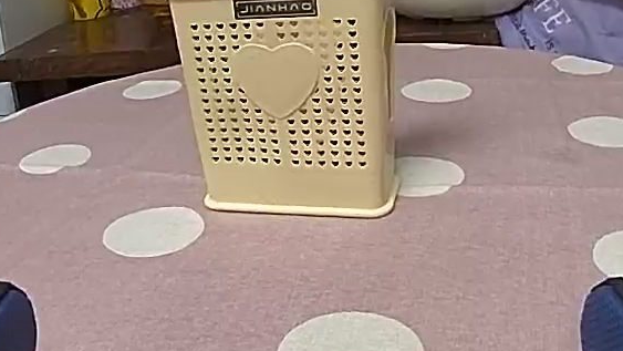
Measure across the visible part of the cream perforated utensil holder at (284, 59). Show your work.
True size ≈ 13.5 cm
Edge pixels: (189, 102), (393, 90)
Size in the image = √((393 - 189)² + (102 - 90)²) = 204 px
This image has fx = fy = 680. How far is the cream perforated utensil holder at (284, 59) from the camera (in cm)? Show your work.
Depth = focal length · true size / size in the image = 680 · 13.5 / 204 = 45.0 cm
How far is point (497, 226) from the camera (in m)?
0.413
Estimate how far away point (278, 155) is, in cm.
44.8
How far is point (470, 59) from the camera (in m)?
0.779
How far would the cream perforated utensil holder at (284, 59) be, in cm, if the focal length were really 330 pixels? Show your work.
Depth = focal length · true size / size in the image = 330 · 13.5 / 204 = 21.8 cm
